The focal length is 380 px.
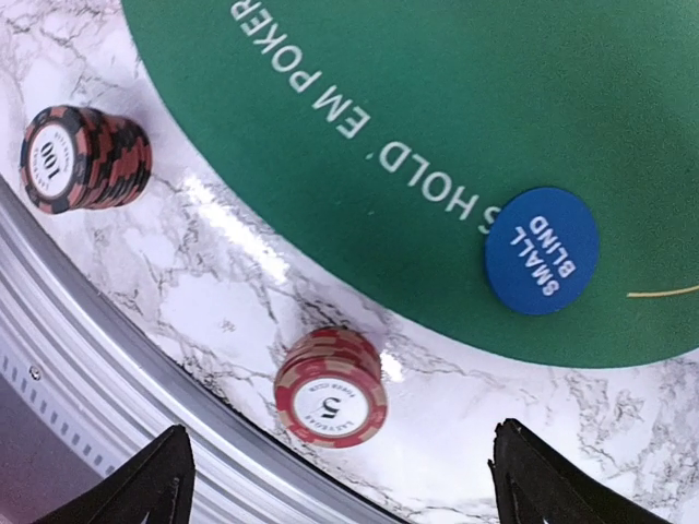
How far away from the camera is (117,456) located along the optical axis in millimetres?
191

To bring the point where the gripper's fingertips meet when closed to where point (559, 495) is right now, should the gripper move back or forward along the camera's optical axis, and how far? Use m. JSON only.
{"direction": "back", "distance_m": 0.035}

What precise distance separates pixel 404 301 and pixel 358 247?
0.089 ft

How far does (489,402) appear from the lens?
0.151m

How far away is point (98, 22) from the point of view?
0.124 metres

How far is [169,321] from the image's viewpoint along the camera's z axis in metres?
0.156

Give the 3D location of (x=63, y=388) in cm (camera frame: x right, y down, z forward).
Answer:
(-17.3, 8.0, 18.1)

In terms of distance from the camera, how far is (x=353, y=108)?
12.4cm

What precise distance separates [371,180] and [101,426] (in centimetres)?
21.4

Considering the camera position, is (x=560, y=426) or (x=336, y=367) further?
(x=560, y=426)

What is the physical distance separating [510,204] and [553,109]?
41 millimetres

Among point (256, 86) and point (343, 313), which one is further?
point (343, 313)

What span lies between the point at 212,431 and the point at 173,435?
4.00 inches

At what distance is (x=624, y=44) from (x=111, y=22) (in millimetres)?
218

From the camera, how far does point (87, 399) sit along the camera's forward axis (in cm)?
18.1

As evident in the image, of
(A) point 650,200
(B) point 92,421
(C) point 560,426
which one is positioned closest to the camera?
(A) point 650,200

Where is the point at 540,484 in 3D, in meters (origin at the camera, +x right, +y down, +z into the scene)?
(0.045, 0.051, 0.066)

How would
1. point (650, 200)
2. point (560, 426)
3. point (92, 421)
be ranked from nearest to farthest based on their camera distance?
point (650, 200)
point (560, 426)
point (92, 421)

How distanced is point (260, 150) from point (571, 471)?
0.445 ft

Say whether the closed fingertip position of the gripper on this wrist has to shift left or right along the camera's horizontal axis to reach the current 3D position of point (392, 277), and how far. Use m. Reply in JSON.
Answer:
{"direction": "right", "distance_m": 0.018}

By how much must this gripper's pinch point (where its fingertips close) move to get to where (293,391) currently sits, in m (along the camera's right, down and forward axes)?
(-0.017, -0.007, 0.029)

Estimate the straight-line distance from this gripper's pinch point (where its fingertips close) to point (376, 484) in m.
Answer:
0.101

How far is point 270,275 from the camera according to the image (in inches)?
5.73

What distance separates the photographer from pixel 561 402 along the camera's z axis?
148mm

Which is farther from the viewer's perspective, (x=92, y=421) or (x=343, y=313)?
(x=92, y=421)

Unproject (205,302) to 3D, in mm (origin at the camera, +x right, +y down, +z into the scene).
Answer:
(-57, 18, 152)

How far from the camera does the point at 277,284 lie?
14.6 cm
